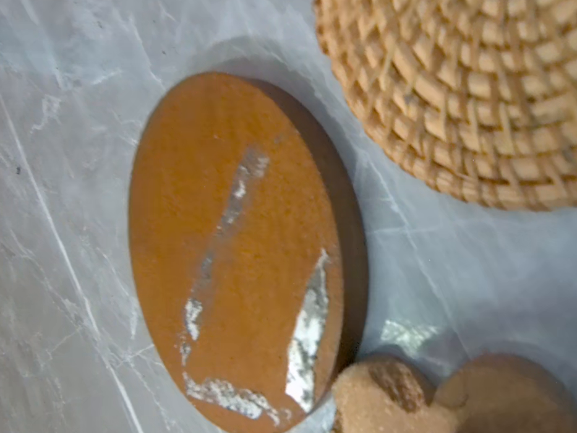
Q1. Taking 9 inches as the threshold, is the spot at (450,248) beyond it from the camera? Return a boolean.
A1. false

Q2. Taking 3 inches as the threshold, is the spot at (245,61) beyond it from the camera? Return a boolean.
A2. true

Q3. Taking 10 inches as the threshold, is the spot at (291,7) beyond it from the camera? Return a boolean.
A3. false

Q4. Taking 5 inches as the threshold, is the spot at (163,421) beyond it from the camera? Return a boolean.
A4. true

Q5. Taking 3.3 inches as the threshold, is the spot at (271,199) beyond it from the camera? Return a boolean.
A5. true

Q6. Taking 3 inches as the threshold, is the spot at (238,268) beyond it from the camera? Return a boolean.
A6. true

